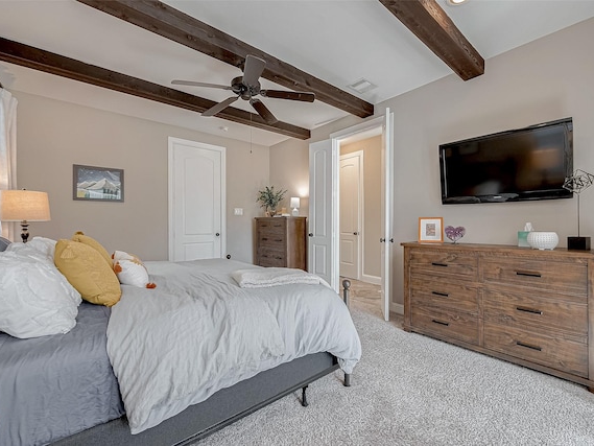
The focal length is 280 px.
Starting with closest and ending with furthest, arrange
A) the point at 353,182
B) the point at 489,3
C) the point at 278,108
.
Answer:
the point at 489,3 < the point at 278,108 < the point at 353,182

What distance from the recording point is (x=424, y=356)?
7.82 ft

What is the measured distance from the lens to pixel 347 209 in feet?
19.0

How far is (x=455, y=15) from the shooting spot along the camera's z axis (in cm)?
218

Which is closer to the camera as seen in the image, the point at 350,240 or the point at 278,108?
the point at 278,108

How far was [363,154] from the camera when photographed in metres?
5.47

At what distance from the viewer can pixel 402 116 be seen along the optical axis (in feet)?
11.3

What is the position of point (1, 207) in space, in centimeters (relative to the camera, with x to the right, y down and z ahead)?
(-255, -13, 240)

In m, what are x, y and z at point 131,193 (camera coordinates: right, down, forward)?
(-2.46, -0.43, 4.12)

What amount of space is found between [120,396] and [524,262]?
2735mm

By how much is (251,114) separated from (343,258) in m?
3.38

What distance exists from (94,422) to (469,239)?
3.21 meters

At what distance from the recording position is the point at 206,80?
10.3 ft

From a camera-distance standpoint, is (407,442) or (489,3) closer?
(407,442)

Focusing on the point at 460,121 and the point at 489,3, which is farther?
the point at 460,121

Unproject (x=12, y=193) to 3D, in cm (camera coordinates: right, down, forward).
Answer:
(-251, -26, 244)

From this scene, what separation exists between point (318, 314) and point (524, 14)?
2.77m

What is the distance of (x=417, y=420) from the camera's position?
1619mm

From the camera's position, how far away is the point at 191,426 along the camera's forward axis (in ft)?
4.23

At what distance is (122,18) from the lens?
76.2 inches

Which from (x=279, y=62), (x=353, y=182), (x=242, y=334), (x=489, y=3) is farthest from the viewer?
(x=353, y=182)

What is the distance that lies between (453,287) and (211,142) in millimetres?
4320

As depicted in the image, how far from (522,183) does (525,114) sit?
645 millimetres
